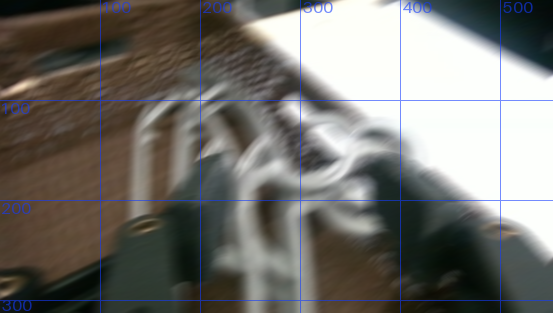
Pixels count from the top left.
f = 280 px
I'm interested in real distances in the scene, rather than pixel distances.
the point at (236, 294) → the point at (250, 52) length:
217 millimeters.
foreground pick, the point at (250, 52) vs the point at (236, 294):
The point at (236, 294).
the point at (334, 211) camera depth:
198 millimeters.
